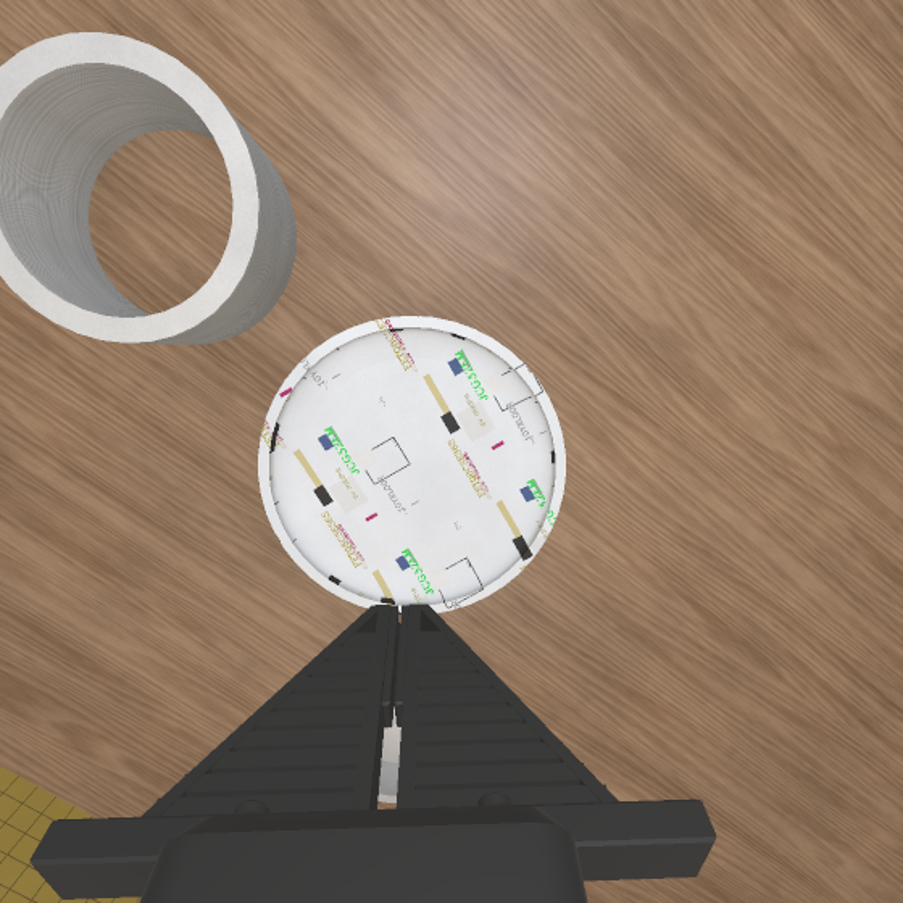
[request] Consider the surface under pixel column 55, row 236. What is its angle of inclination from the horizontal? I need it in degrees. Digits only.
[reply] 90
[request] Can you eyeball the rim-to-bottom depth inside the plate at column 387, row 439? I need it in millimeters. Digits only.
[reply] 8
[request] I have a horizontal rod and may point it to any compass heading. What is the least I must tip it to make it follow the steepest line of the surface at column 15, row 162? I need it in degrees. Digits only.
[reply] 90
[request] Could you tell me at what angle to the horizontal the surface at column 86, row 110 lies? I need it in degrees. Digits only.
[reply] 90
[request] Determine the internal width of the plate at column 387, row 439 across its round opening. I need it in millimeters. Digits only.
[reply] 126
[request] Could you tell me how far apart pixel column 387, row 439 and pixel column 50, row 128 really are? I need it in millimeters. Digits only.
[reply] 161
